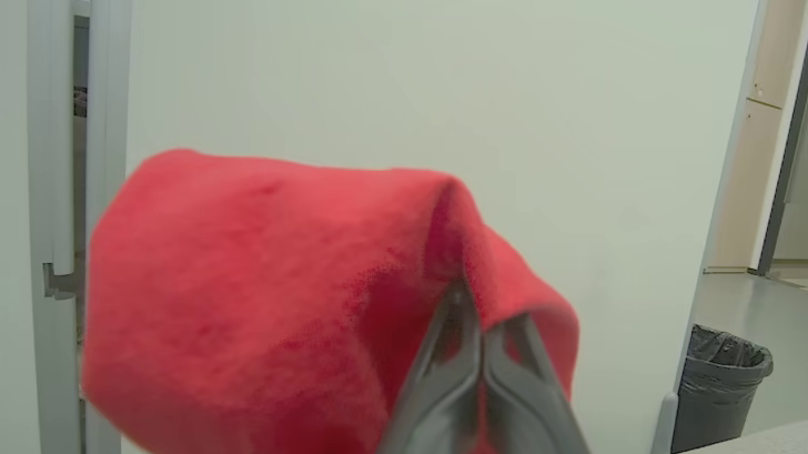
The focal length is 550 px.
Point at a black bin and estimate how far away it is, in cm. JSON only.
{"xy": [719, 384], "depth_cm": 110.4}
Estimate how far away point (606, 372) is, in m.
1.00
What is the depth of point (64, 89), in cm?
52.3
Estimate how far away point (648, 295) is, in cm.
100.8
